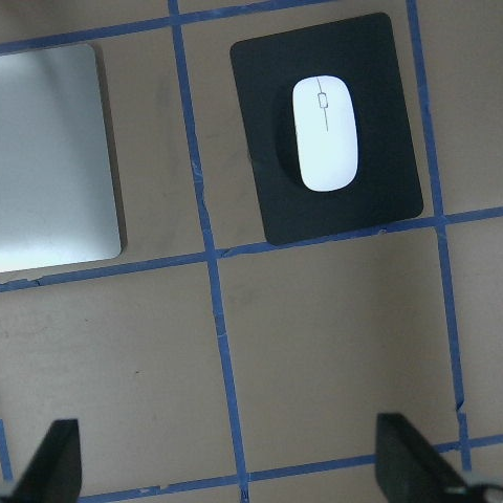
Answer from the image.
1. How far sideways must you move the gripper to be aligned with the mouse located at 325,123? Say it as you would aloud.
twelve centimetres to the right
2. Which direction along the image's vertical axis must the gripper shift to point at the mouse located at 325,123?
up
